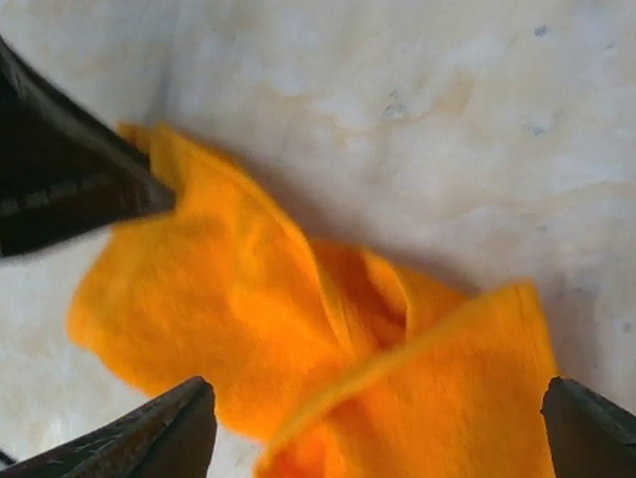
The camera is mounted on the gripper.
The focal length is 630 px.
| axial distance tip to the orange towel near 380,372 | 4.4 cm. |
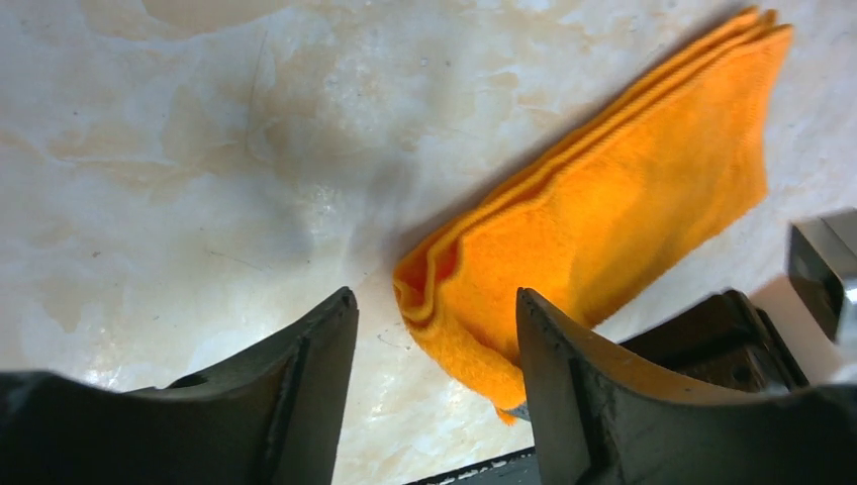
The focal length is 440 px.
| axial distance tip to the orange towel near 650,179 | 8.6 cm. |
